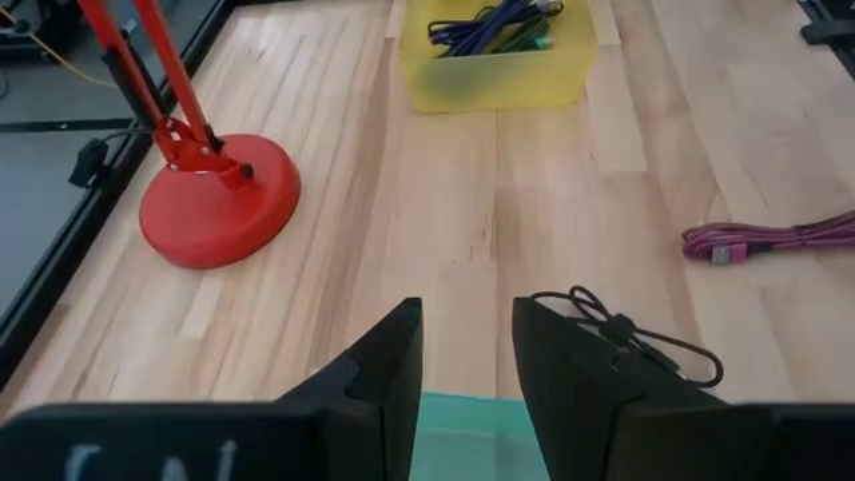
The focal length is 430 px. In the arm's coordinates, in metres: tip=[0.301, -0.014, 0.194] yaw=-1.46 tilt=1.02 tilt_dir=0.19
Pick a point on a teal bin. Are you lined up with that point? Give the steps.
Teal bin: pixel (476, 441)
Going straight down, the gripper lands at: (488, 476)
Error right in the picture ~ -0.006 m
Error up in the picture ~ 0.020 m
Picture right, in the arm's axes = (cos(yaw), sin(yaw)) = (cos(-1.46), sin(-1.46)) = (0.111, -0.994)
Picture up, in the arm's axes = (-sin(yaw), cos(yaw)) = (0.994, 0.111)
Move = error right * picture right + error up * picture up = -0.006 * (0.111, -0.994) + 0.020 * (0.994, 0.111) = (0.019, 0.008) m
Goal = tip + move = (0.301, -0.014) + (0.019, 0.008) = (0.320, -0.006) m
Length of the move = sqrt(0.019**2 + 0.008**2) = 0.021 m
Lined up (within 0.02 m)? 0.021 >= 0.02, so no
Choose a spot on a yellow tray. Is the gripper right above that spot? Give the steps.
Yellow tray: pixel (527, 79)
Going straight down, the gripper lands at: (488, 476)
Error right in the picture ~ 0.063 m
Error up in the picture ~ 0.325 m
Picture right, in the arm's axes = (cos(yaw), sin(yaw)) = (cos(-1.46), sin(-1.46)) = (0.111, -0.994)
Picture up, in the arm's axes = (-sin(yaw), cos(yaw)) = (0.994, 0.111)
Move = error right * picture right + error up * picture up = 0.063 * (0.111, -0.994) + 0.325 * (0.994, 0.111) = (0.330, -0.027) m
Goal = tip + move = (0.301, -0.014) + (0.330, -0.027) = (0.631, -0.041) m
Length of the move = sqrt(0.330**2 + (-0.027)**2) = 0.331 m
Lined up (within 0.02 m)? 0.331 >= 0.02, so no
